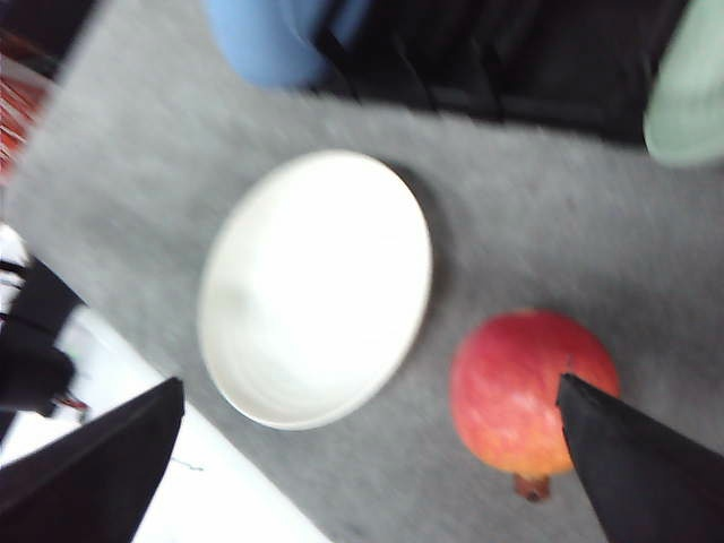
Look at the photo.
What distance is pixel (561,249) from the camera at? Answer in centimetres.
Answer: 30.3 centimeters
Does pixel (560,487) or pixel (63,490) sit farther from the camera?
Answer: pixel (560,487)
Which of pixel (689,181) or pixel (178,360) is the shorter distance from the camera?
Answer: pixel (689,181)
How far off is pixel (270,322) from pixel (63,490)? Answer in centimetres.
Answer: 32.2 centimeters
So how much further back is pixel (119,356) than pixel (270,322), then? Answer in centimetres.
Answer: 8.9 centimeters
